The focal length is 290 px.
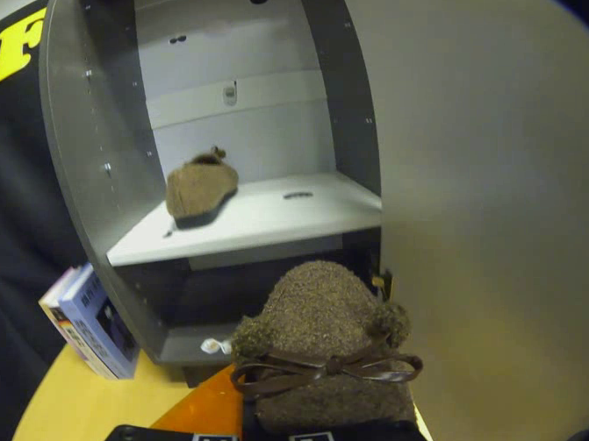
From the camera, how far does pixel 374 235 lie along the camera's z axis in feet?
1.181

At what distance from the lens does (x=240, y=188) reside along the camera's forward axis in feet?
1.629

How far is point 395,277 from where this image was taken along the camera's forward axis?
0.304 metres

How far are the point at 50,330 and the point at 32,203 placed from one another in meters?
0.451

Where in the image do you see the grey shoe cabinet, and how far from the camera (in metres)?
(92, 140), 0.279 metres

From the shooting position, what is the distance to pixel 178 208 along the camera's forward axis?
29.8cm

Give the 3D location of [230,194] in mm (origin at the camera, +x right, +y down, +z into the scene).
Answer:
(-103, -50, 455)

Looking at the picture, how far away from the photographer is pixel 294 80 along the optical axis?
0.480 meters

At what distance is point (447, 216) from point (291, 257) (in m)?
0.433

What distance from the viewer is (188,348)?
1.211ft

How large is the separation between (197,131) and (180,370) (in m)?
0.537

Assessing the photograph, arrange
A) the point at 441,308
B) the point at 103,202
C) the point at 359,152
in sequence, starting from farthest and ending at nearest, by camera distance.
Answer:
the point at 359,152 → the point at 103,202 → the point at 441,308

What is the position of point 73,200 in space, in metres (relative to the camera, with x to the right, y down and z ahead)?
(-0.228, -0.029, 0.235)

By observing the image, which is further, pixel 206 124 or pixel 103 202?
pixel 206 124

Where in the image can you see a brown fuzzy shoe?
(322, 333)

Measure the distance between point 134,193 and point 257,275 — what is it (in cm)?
29.2

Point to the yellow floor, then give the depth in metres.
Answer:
(92, 412), 0.320 metres

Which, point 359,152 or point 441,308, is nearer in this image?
point 441,308

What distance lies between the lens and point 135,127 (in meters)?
0.411

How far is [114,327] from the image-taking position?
429mm
